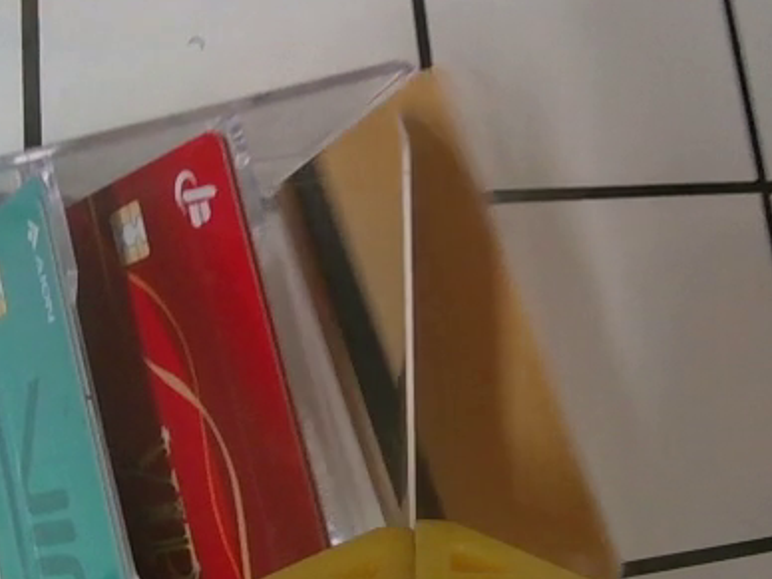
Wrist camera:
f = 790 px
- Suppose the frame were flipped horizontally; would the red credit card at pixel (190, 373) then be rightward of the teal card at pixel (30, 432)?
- No.
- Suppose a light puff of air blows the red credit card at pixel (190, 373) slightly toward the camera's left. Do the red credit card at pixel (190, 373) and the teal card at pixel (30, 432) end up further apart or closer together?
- Closer together.
